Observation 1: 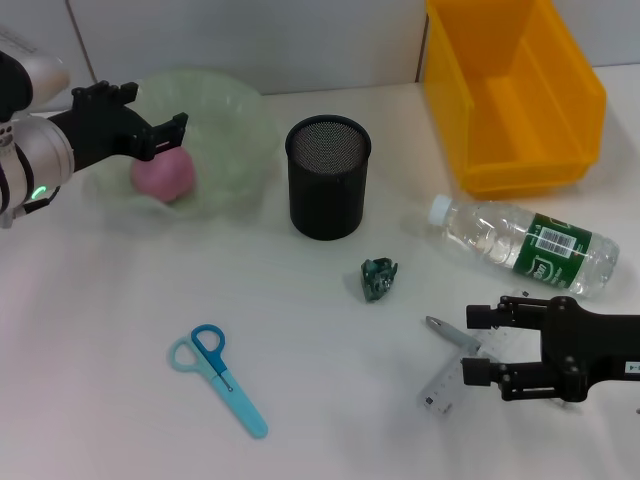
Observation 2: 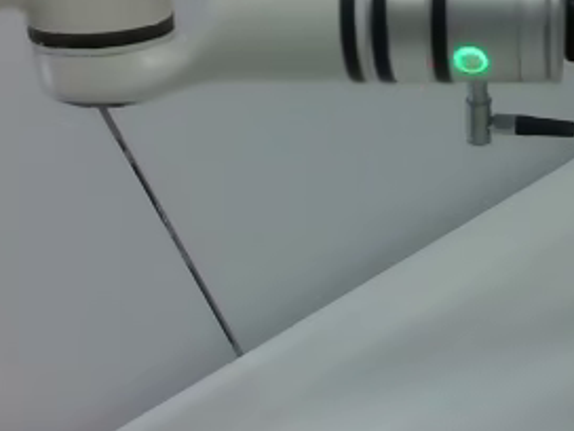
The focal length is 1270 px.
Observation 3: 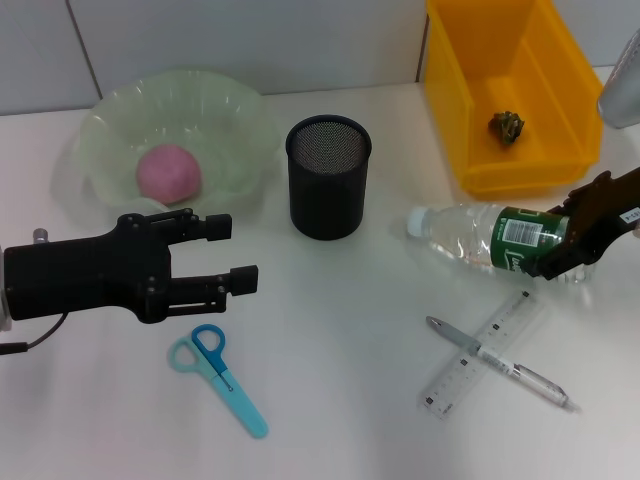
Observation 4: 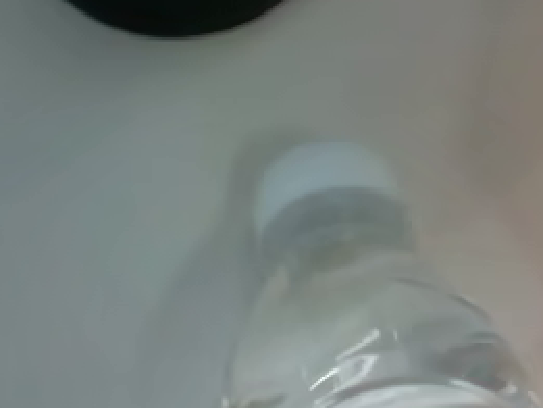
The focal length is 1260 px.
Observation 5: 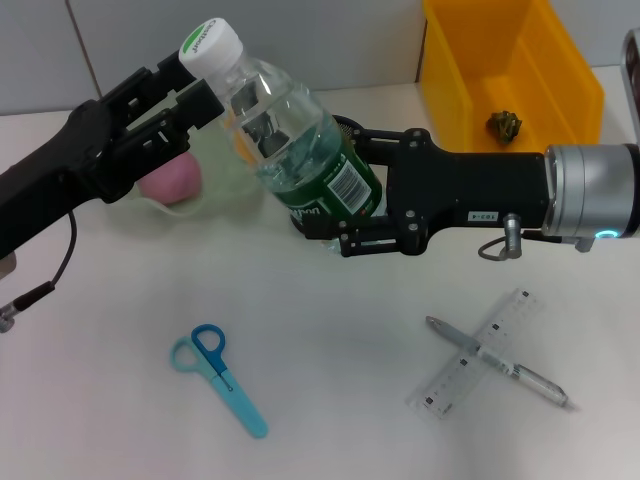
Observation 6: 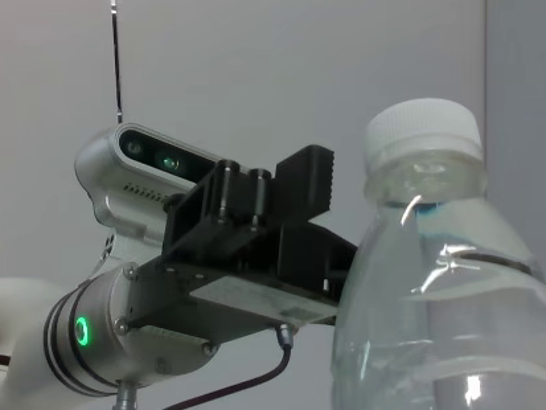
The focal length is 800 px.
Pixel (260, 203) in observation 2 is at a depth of 906 millimetres.
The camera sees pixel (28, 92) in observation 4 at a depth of 297 millimetres.
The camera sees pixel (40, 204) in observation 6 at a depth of 754 millimetres.
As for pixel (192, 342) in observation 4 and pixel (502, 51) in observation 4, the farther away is pixel (502, 51) in observation 4.
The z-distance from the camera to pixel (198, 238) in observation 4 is 283 millimetres.
